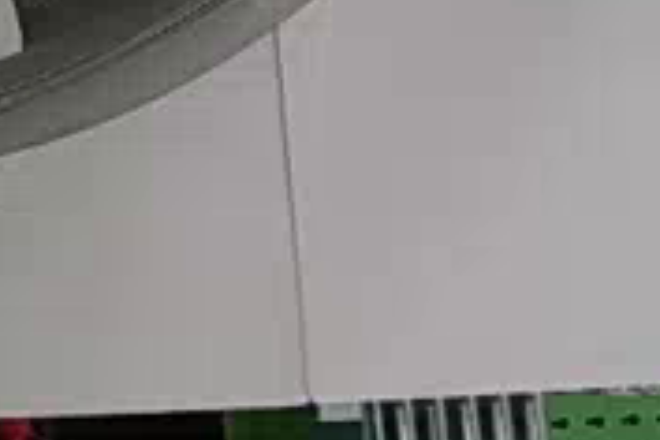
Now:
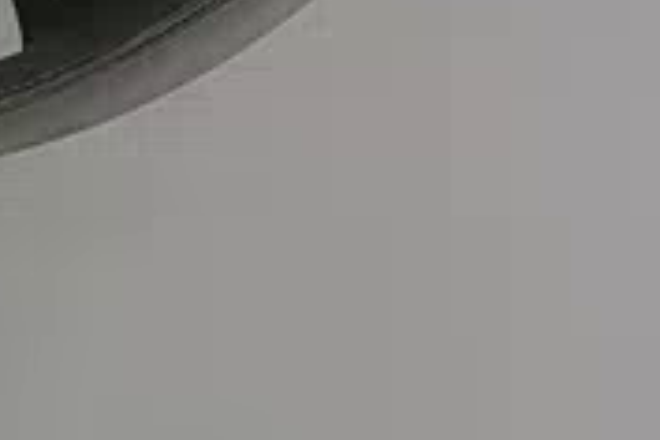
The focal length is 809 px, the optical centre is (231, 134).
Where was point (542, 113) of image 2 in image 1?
out of view
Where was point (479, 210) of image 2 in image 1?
out of view
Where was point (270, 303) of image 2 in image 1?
out of view
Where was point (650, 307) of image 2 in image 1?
out of view
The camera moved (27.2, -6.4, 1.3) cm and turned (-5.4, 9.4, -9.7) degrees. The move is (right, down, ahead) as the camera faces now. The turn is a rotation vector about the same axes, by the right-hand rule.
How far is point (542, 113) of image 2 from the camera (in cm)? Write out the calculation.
Same point in image 1: out of view, so can't triangulate
Estimated depth: about 38.6 cm
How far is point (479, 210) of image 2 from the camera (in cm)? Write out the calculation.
Same point in image 1: out of view, so can't triangulate
Estimated depth: about 38.6 cm
